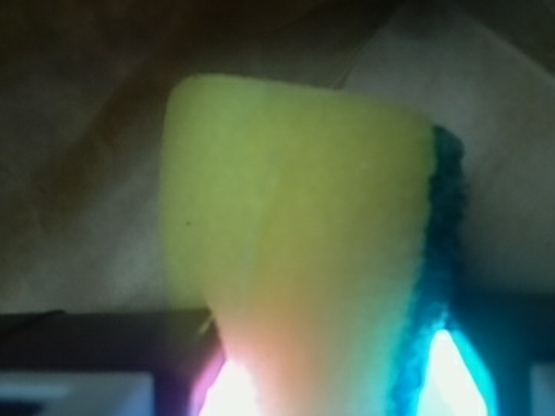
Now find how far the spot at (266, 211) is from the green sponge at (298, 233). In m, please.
0.005m
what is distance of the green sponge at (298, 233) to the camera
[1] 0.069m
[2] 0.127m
1
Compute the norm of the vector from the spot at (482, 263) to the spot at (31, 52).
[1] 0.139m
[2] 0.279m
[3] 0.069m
3
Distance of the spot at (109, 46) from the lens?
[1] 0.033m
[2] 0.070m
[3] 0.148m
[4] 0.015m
2
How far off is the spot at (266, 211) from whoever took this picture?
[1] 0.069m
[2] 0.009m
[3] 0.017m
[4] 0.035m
1
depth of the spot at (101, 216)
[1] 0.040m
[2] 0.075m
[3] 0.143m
2
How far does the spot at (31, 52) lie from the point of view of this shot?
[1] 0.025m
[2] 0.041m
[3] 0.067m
3
